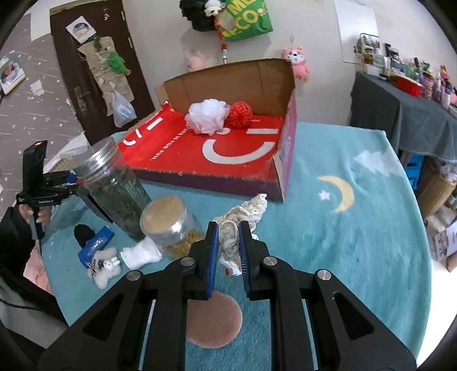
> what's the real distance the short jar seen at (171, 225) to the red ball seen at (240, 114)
29.1 cm
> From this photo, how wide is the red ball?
5.0 cm
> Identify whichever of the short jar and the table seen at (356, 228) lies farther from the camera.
the table
